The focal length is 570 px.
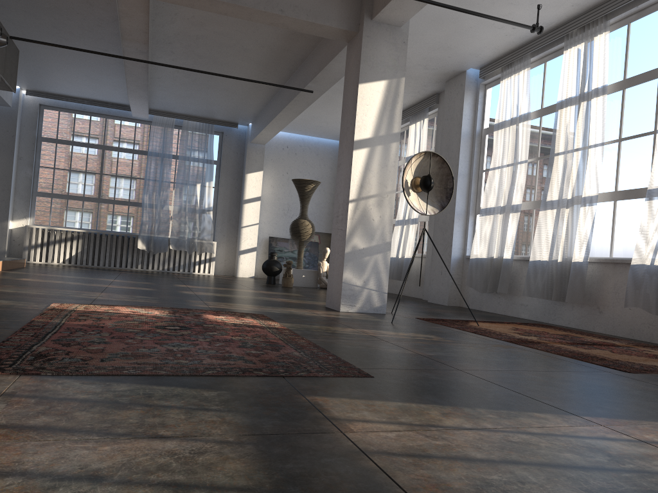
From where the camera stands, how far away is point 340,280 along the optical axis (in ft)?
22.2

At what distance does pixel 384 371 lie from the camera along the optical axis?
3.05 metres

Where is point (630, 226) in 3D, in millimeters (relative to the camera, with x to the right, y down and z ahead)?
(3157, -365, 6491)

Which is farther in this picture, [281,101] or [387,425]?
[281,101]

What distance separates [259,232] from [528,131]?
28.7 ft

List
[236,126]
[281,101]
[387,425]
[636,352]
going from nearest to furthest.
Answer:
[387,425] < [636,352] < [281,101] < [236,126]

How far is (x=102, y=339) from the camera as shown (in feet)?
10.8

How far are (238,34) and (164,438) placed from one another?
27.0ft

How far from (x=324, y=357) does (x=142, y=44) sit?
675cm

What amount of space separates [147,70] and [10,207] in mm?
6049

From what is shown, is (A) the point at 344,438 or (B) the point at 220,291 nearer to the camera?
(A) the point at 344,438

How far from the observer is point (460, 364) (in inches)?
138

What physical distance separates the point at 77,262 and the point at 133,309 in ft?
32.1

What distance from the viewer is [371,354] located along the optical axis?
3.64m

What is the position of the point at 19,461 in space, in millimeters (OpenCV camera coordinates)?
(-839, 510, 1432)

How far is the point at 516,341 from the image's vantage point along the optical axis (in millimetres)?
5014

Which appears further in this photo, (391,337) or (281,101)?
(281,101)

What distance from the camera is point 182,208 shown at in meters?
14.2

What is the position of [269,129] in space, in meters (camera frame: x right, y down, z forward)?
(-1.90, -2.94, 12.90)

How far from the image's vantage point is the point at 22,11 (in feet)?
28.2

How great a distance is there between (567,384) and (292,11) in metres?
5.30

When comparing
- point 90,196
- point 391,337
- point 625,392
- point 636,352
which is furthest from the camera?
point 90,196

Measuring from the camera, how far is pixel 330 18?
22.1 ft
